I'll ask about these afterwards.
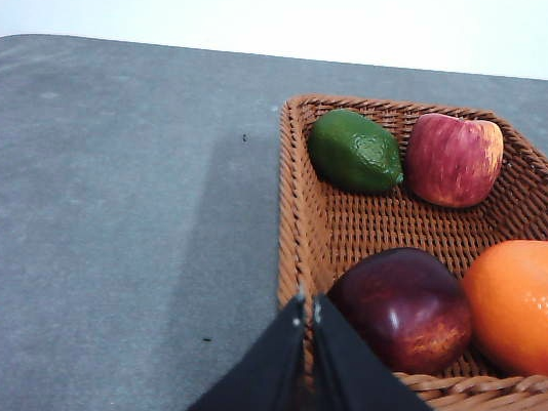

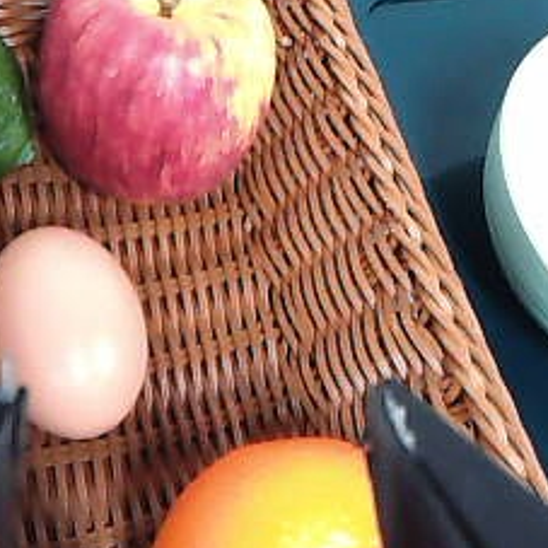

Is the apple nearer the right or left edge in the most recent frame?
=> Left
